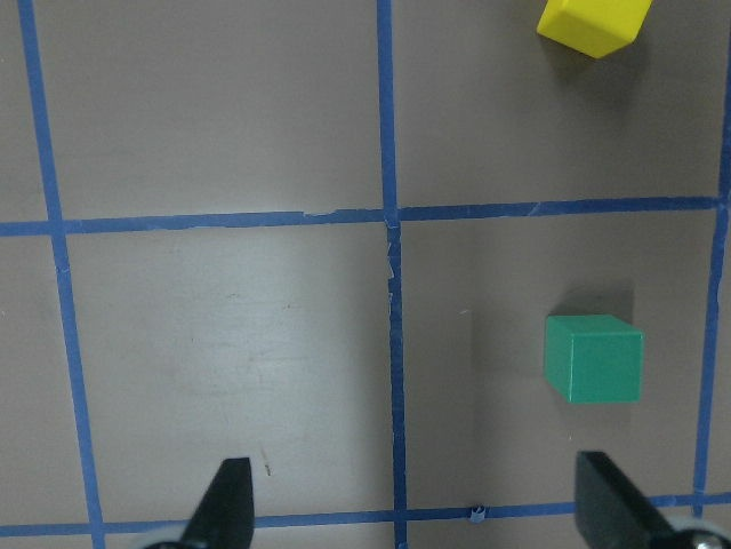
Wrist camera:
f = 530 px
- point (x=168, y=243) depth value: 15in
- est. distance point (x=512, y=206) to point (x=310, y=125): 6in
- depth reading for point (x=444, y=38): 14in
- point (x=512, y=206) range from camera: 15in
- range to point (x=310, y=125): 14in
- camera-to-point (x=23, y=165) distance: 14in
- point (x=419, y=117) depth: 14in
- depth of point (x=626, y=333): 14in
